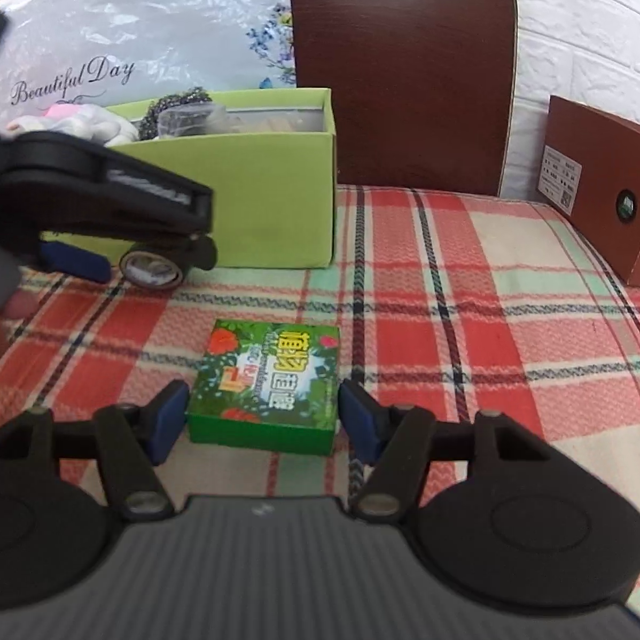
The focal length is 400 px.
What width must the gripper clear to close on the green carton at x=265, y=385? 1.9 inches
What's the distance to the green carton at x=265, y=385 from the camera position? 5.1 inches
